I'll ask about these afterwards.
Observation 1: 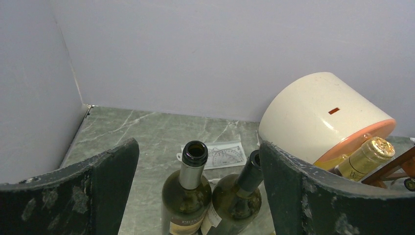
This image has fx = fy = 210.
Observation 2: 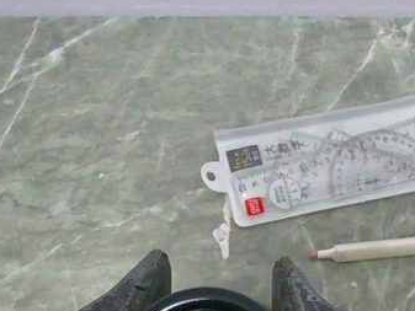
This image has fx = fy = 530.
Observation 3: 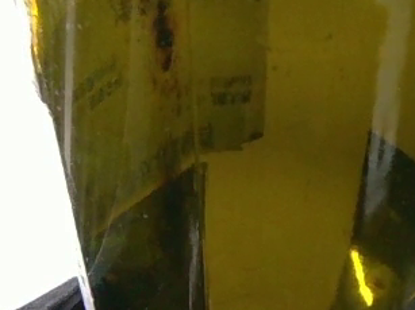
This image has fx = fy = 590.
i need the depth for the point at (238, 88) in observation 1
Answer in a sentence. The camera is separated from the point at (238, 88) in observation 1 by 61.2 cm.
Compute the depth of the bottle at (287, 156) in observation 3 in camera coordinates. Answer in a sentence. From where the picture was taken, the bottle at (287, 156) in observation 3 is about 7.6 cm away.
